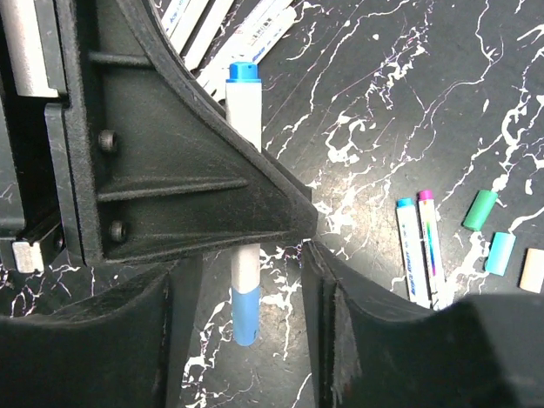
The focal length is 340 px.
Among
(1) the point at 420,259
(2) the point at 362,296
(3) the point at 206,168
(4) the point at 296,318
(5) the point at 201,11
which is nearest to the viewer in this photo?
(2) the point at 362,296

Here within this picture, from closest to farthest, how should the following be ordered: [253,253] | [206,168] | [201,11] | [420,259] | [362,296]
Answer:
[362,296]
[206,168]
[253,253]
[420,259]
[201,11]

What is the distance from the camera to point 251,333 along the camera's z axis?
16.3 centimetres

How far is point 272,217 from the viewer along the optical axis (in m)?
0.13

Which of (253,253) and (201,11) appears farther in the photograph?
(201,11)

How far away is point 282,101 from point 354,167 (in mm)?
83

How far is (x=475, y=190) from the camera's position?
258mm

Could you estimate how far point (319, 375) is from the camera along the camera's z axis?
0.339ft

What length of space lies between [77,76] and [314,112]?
0.721 ft

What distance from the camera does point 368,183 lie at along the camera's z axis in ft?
0.89

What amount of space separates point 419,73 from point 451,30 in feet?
0.14

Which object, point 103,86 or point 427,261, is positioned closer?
point 103,86

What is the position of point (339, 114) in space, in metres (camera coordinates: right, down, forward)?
(0.056, -0.073, 0.281)

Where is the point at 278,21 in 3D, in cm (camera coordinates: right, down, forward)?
(0.6, -15.3, 28.6)

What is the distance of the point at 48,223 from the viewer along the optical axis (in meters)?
0.10

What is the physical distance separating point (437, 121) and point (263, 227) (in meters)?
0.20

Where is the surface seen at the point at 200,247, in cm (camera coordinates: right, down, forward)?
(-2.5, 1.5, 12.1)

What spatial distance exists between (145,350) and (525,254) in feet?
0.91

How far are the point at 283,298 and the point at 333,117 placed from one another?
0.505 feet

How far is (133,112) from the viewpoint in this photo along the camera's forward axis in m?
0.10

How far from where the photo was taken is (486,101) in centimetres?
26.3

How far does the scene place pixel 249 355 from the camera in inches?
10.88
